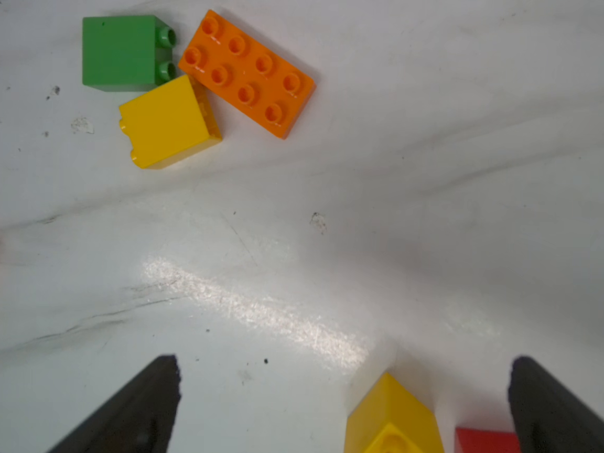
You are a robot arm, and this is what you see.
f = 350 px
Operator: If the green brick located at (x=126, y=42) were moved to the other side of the orange brick located at (x=230, y=62), which way would it travel in the picture, right or left?
Robot: Right
Operator: In a horizontally mirrored copy of this shot, the orange brick located at (x=230, y=62) sits on which side of the green brick located at (x=126, y=42), right or left?
Robot: Left
